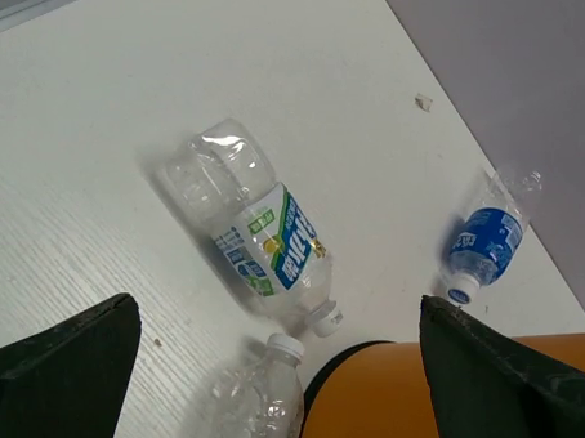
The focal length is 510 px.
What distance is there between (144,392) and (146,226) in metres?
0.128

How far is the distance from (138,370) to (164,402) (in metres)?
0.032

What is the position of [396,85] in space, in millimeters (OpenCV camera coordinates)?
(125, -160, 618)

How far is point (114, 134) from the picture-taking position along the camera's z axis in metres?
0.409

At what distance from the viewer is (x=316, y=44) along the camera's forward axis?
0.560 meters

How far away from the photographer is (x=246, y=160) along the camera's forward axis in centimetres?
39.9

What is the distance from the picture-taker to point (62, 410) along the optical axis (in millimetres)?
100

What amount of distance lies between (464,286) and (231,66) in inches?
13.04

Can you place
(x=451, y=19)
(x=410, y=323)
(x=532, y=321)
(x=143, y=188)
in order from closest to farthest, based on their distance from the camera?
(x=143, y=188), (x=410, y=323), (x=451, y=19), (x=532, y=321)

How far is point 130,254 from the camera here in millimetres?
390

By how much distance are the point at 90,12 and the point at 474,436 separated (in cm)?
44.0

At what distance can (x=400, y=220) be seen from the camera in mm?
563

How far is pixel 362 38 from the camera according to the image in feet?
1.988

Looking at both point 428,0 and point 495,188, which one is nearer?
point 428,0

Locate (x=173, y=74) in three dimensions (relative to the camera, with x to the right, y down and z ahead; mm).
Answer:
(-105, -127, 453)

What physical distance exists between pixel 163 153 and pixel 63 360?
342 mm

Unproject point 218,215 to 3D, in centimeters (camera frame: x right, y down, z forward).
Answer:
(-5.8, -0.2, 39.8)

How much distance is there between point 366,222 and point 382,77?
186 millimetres

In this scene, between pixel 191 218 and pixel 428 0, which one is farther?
pixel 428 0

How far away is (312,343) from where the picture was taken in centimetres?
45.9

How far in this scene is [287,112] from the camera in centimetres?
51.3

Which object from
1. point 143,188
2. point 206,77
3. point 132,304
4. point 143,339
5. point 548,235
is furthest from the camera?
point 548,235

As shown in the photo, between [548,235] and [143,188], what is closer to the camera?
[143,188]
